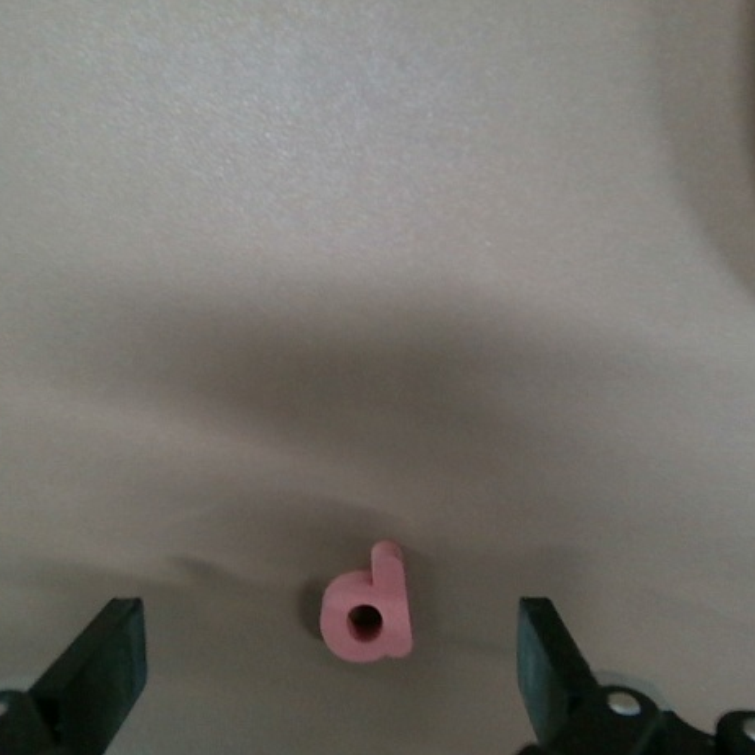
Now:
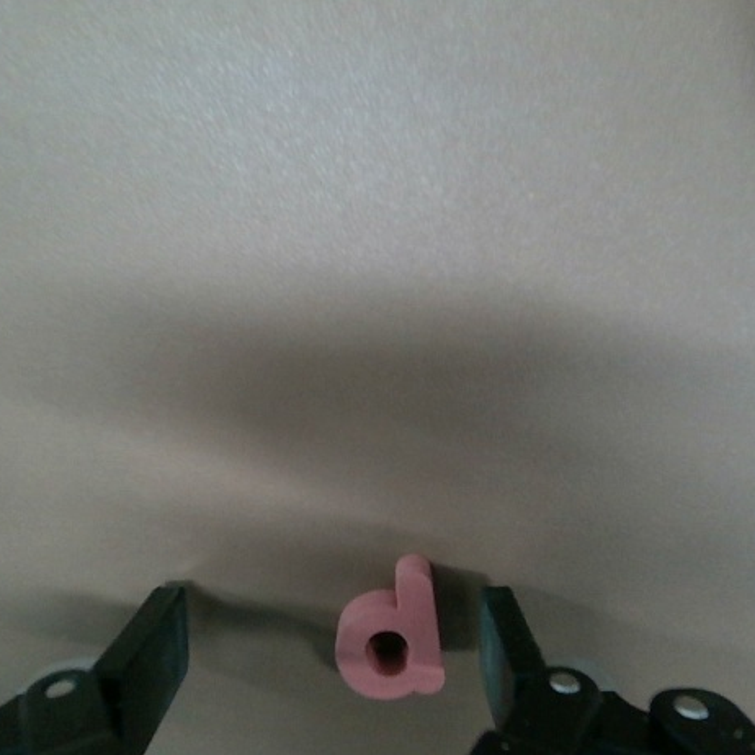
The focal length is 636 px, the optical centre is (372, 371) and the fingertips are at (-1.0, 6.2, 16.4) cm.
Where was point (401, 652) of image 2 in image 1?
[375, 622]
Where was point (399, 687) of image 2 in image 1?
[374, 651]
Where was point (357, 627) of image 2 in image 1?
[338, 602]
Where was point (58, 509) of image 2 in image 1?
[63, 485]
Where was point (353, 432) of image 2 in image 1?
[336, 422]
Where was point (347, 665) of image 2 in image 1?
[329, 634]
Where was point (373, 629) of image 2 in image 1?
[352, 604]
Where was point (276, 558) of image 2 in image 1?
[263, 532]
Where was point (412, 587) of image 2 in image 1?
[386, 568]
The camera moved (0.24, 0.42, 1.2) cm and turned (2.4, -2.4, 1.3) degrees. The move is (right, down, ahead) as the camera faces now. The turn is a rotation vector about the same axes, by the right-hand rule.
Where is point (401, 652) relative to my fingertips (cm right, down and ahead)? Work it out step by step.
Same point in image 1: (375, 622)
Lens distortion: small
With the camera's turn undone = (375, 622) rotated by (-2.4, 2.4, -1.3) degrees = (408, 653)
Shift in x = 408 - 401 = 7 px, too small to triangulate
Depth by eye ≈ 15.4 cm
Right of the camera = (x - centre x) · depth / focal length = (401 - 372) · 15.4 / 636 = 0.7 cm
Down from the camera = (y - centre y) · depth / focal length = (652 - 371) · 15.4 / 636 = 6.8 cm
Offset = (right, down, depth) - fingertips = (0.7, 6.8, 15.4) - (-1.0, 6.2, 16.4) = (1.7, 0.6, -1.0) cm
Between the fingers? yes
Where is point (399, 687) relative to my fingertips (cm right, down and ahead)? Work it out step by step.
Same point in image 1: (374, 651)
Lens distortion: small
With the camera's turn undone = (374, 651) rotated by (-2.4, 2.4, -1.3) degrees = (408, 683)
Shift in x = 408 - 399 = 9 px, too small to triangulate
Depth by eye ≈ 14.9 cm
Right of the camera = (x - centre x) · depth / focal length = (399 - 372) · 14.9 / 636 = 0.6 cm
Down from the camera = (y - centre y) · depth / focal length = (687 - 371) · 14.9 / 636 = 7.4 cm
Offset = (right, down, depth) - fingertips = (0.6, 7.4, 14.9) - (-1.0, 6.2, 16.4) = (1.6, 1.2, -1.5) cm
Between the fingers? maybe
